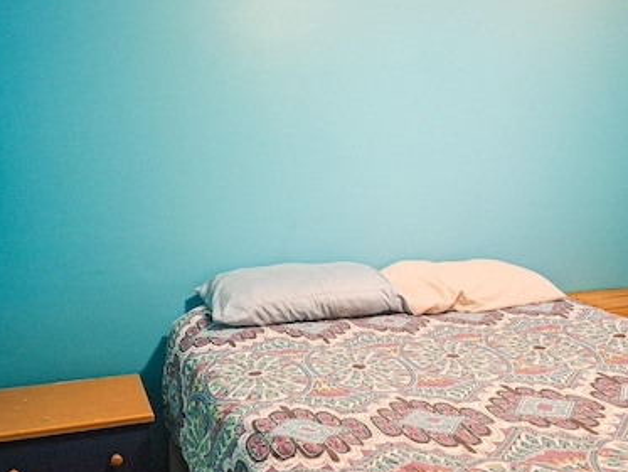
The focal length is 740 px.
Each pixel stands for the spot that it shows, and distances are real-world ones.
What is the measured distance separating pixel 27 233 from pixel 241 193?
804 millimetres

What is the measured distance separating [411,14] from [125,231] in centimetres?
151

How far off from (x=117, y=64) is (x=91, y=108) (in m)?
0.19

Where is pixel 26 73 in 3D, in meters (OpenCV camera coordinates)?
(-1.04, -0.59, 2.81)

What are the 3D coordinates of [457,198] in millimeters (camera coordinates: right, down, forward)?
(655, -173, 3318)

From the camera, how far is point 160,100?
9.64ft

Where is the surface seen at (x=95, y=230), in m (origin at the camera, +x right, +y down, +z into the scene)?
(-0.83, -0.02, 2.91)

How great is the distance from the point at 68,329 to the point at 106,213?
0.47m

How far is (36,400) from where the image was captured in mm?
2634

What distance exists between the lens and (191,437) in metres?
2.27

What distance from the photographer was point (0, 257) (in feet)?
9.27

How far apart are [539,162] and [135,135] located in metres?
1.82

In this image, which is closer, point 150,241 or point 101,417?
point 101,417

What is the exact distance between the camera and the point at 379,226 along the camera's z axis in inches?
127

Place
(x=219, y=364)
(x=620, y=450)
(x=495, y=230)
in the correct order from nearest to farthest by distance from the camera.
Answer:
(x=620, y=450) < (x=219, y=364) < (x=495, y=230)

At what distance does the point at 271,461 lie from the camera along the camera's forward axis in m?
1.60

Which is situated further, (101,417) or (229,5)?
(229,5)

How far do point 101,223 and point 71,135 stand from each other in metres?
0.34

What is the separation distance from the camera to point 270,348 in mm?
2435

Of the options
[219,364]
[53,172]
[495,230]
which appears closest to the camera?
[219,364]

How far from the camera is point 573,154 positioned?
11.3 ft

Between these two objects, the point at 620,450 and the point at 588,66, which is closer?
the point at 620,450

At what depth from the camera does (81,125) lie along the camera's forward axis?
2.87 m
